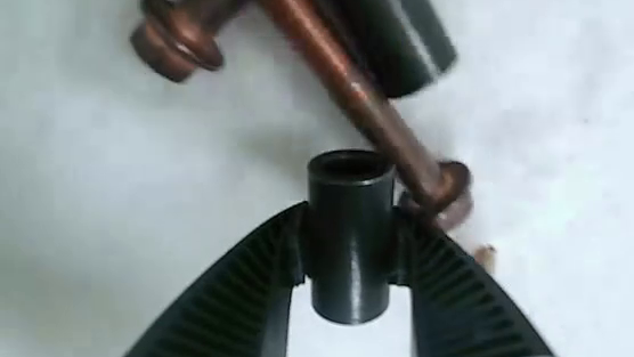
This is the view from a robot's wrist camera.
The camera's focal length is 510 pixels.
(1) How long is the black sleeve from one end to the other, in m? No need to be exact. Format: JSON
Solution: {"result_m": 0.04}
(2) Give me the width of the black sleeve, please. Measure in m. No need to be exact. Format: JSON
Solution: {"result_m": 0.02}
(3) What's the depth to the long copper bolt, in m? No need to be exact. Format: JSON
Solution: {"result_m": 0.11}
